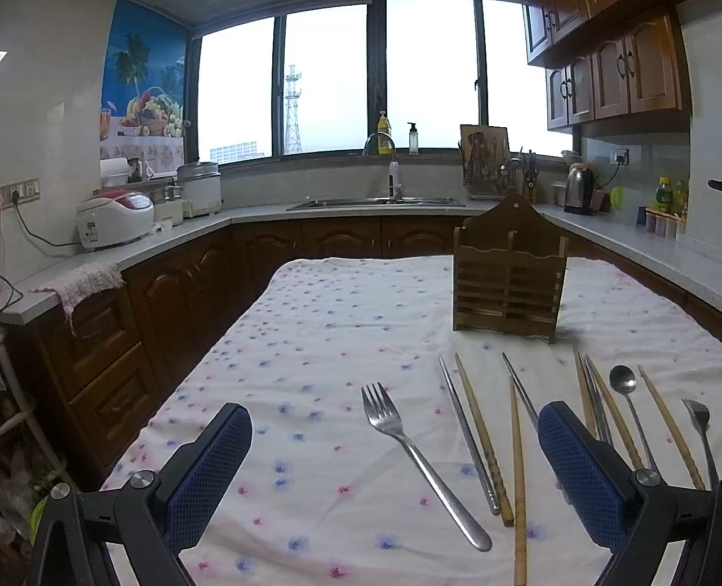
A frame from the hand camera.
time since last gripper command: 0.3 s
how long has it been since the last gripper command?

it's been 0.3 s since the last gripper command.

Is the distance from the camera to the spot at (686, 364) smaller than the distance from the camera to the spot at (103, 268)? True or false?

True.

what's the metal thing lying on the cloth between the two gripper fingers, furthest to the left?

a fork

If I'm looking through this camera, how far away is the rice cooker seen at (115, 219)?

1135 mm.

Tell me the distance from the viewpoint to the spot at (354, 342).

480 mm.

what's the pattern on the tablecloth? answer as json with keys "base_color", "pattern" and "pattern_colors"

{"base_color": "white", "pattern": "small scattered flower-like blotches", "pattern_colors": ["pink", "blue"]}

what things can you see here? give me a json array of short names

["fork", "chopsticks", "spoons", "wooden utensil holder", "tablecloth", "gripper fingers", "sink", "faucet", "kettle", "rice cooker", "cabinets", "windows", "yellow bottle", "wall poster"]

